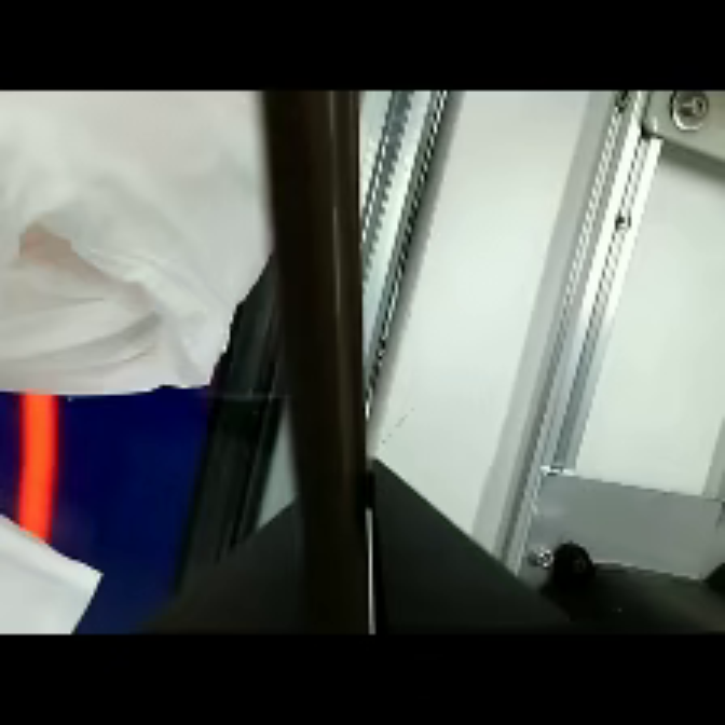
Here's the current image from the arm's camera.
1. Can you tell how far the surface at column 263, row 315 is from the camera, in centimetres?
31.9 cm.
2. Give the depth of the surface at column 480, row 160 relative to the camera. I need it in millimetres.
335 mm.
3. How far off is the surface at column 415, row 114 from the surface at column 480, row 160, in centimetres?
3.5 cm.
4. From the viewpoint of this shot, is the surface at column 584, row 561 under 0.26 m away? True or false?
False.
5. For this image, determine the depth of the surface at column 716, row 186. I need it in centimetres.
36.7 cm.
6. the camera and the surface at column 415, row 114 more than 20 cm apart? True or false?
True.
